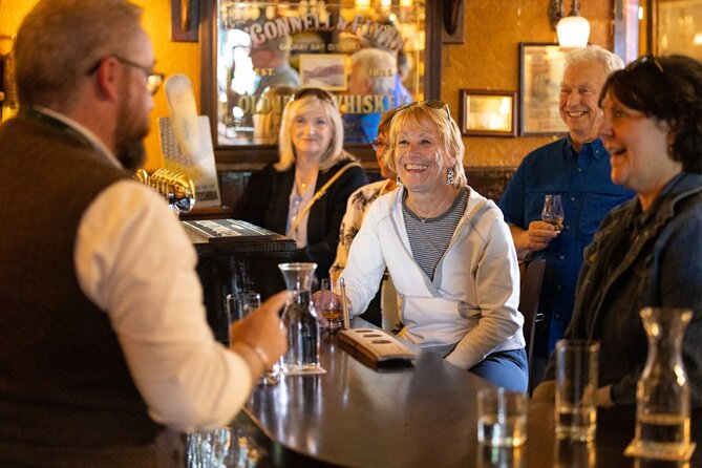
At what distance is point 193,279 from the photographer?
5.67 ft

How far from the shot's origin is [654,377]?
201cm

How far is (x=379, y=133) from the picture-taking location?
4.94m

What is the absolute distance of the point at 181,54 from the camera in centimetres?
605

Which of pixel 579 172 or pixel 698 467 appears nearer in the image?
pixel 698 467

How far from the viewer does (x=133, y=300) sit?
1.67m

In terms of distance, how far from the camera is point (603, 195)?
13.7 feet

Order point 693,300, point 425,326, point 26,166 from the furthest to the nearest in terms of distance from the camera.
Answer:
point 425,326 > point 693,300 > point 26,166

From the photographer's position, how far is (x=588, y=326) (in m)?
2.55

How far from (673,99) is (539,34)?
438 centimetres

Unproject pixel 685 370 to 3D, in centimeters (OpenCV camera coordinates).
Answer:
(72, 29, 226)

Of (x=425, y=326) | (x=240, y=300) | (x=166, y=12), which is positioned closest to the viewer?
(x=240, y=300)

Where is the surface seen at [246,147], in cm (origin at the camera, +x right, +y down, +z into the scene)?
(-62, -51, 617)

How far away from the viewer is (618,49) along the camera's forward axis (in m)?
6.81

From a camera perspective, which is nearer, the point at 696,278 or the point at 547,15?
the point at 696,278

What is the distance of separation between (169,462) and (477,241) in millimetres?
1831

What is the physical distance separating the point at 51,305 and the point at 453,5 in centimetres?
494

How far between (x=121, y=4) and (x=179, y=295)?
1.85 ft

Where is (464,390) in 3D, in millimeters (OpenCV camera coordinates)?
(274, 379, 2545)

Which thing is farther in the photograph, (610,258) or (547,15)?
(547,15)

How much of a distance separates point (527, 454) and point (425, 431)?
251 mm

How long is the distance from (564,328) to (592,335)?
168 cm

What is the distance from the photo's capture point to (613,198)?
4172 millimetres
